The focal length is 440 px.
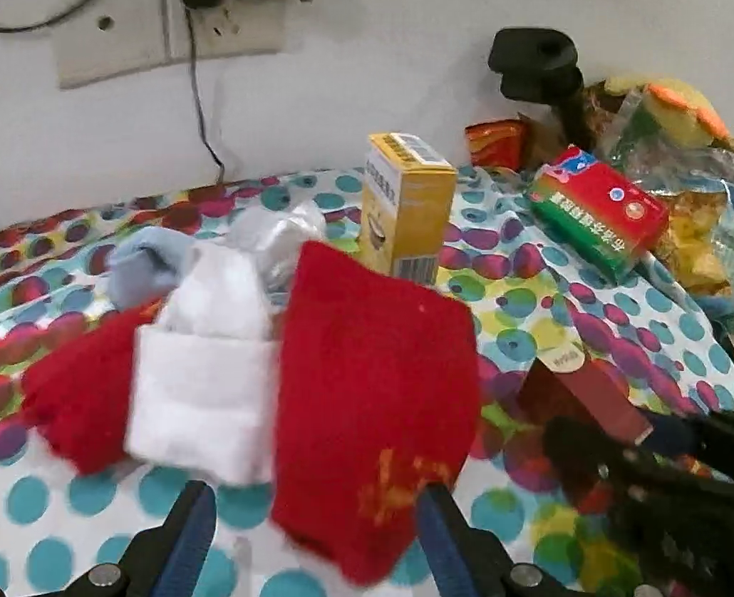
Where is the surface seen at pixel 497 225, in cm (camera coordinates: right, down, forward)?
(10.1, -5.9, 32.6)

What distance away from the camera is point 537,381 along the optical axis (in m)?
0.190

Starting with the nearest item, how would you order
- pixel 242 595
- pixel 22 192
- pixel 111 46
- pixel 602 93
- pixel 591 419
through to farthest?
pixel 242 595 → pixel 591 419 → pixel 111 46 → pixel 22 192 → pixel 602 93

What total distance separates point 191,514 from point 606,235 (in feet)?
1.063

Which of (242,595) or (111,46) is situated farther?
(111,46)

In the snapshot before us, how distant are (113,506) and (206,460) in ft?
0.179

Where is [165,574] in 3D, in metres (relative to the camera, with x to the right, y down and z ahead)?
(-0.038, 0.052, 0.065)

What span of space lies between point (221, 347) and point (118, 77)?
0.847 feet

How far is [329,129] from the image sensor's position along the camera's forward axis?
1.197 feet

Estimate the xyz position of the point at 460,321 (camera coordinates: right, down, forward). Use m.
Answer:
(0.033, 0.007, 0.153)

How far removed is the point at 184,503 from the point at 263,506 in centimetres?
7.1

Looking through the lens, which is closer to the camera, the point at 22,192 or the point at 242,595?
the point at 242,595

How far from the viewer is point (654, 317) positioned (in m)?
0.284

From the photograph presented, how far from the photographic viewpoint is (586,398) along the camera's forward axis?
0.171 meters

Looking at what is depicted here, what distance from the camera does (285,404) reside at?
0.129 m

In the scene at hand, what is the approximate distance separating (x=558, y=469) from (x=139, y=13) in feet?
1.238

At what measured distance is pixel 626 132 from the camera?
1.221 feet

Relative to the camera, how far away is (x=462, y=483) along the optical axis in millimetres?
170

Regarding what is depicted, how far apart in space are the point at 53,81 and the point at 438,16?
1.029ft

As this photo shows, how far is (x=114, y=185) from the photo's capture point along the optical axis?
309 mm

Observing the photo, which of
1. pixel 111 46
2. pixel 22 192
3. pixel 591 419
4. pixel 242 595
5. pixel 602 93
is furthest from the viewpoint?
pixel 602 93

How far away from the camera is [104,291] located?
0.240 metres

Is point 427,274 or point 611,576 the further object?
point 427,274
